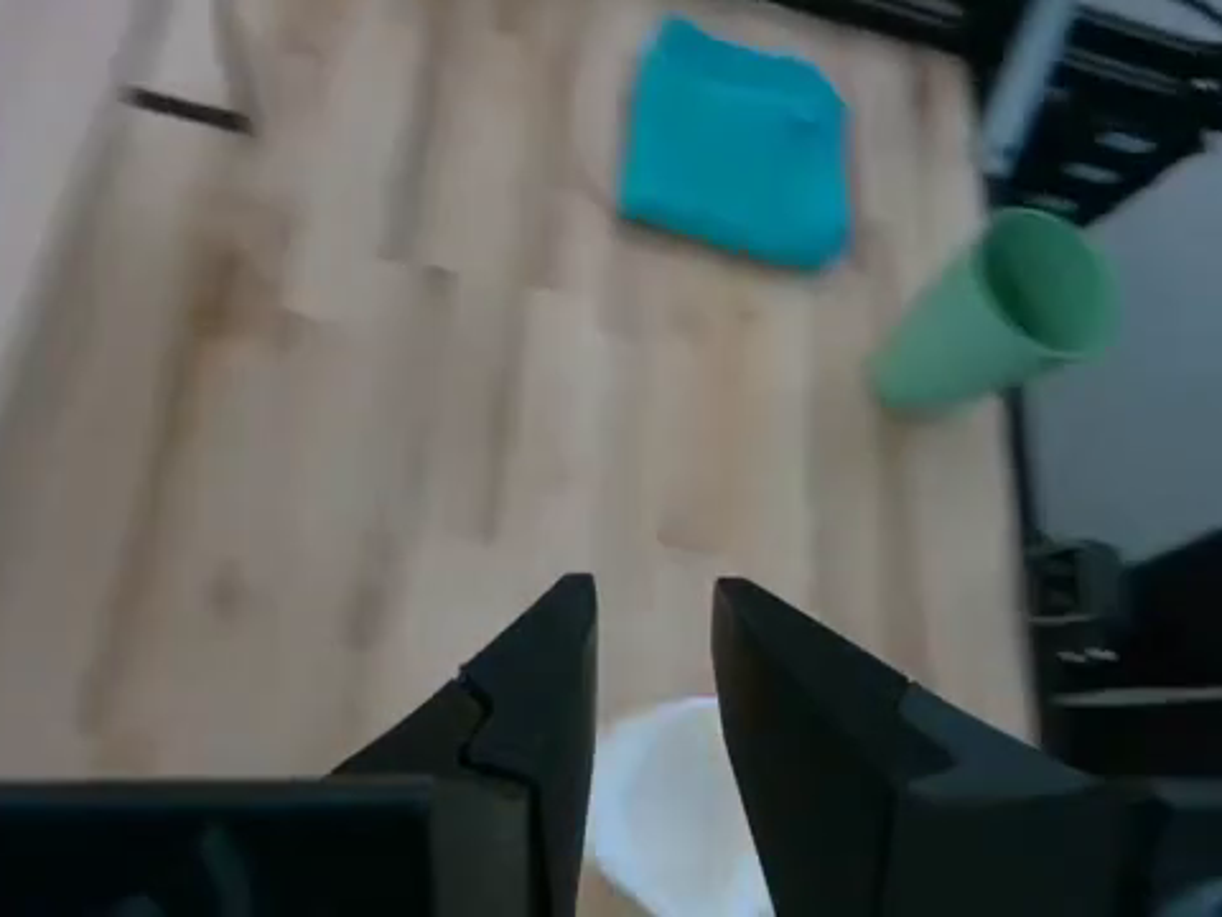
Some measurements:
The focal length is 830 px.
**Question:** Stitching this image onto the left end of a panorama, would the green cup sit nearer the stitch line than the far edge?
**Answer:** yes

**Question:** If the green cup were pushed to the left in the image, would it end up nearer the photo's centre?
**Answer:** yes

